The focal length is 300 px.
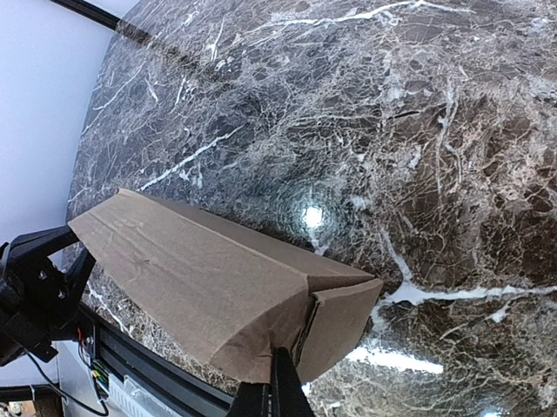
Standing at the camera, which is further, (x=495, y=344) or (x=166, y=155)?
(x=166, y=155)

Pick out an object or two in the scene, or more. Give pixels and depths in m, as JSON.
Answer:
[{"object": "long panel", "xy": [200, 278], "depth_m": 0.114}, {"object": "rail", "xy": [148, 369], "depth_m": 0.298}]

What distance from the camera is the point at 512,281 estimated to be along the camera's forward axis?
12.5 cm

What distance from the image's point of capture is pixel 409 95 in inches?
6.99

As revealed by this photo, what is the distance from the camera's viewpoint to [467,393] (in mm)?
125

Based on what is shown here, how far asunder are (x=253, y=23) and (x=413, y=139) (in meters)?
0.23

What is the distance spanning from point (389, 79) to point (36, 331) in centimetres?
29.9

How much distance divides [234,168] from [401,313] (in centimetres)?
18.0

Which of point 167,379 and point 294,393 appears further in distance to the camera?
point 167,379

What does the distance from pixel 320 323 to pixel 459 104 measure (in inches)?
6.19

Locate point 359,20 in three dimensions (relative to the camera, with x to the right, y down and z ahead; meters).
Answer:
(0.074, -0.159, 0.208)

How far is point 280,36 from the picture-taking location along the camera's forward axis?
0.26m

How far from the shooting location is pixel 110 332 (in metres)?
0.36

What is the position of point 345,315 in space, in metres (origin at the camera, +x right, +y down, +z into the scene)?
(0.035, 0.051, 0.133)

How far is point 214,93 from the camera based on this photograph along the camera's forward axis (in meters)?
0.30

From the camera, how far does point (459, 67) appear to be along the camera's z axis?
157 millimetres

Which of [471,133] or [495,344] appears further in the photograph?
[471,133]

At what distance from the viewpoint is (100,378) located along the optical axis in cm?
38.0
